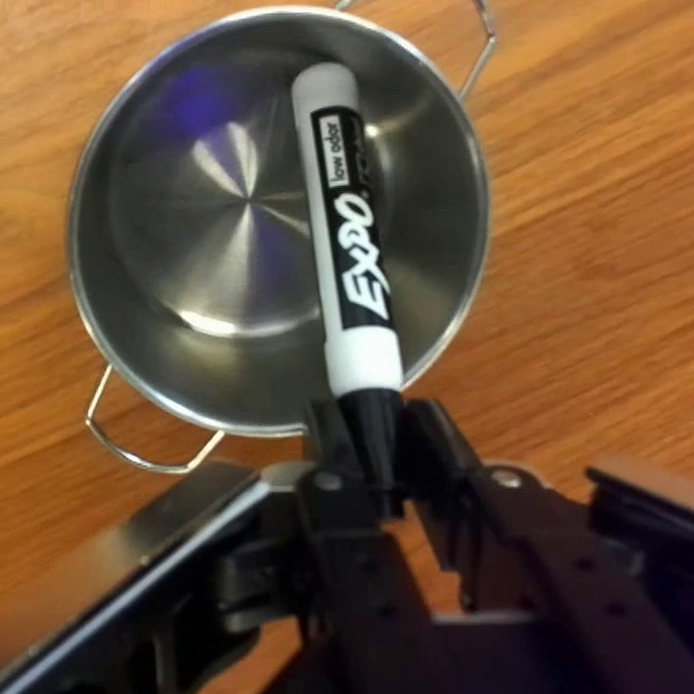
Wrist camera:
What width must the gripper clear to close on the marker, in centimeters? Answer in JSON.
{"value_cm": 1.5}
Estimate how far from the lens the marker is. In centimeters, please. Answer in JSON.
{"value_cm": 16.6}
